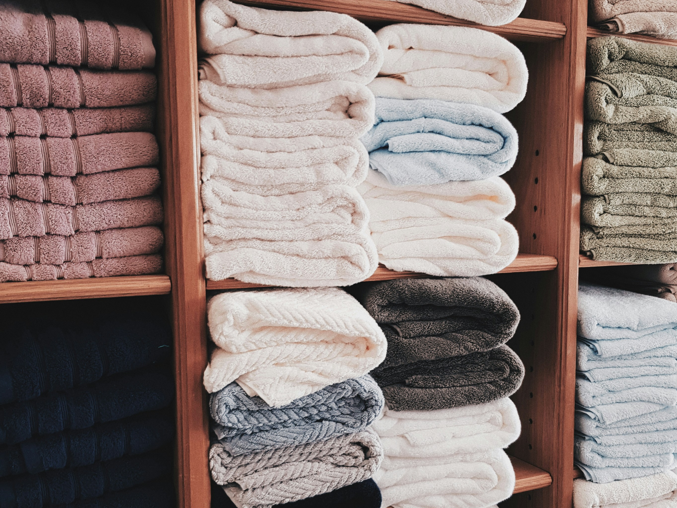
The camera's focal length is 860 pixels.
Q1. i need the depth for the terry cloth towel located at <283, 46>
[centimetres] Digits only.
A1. 161.2

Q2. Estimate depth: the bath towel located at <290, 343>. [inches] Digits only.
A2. 63.5

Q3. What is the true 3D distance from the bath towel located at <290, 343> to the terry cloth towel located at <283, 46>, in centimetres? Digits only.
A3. 55.6

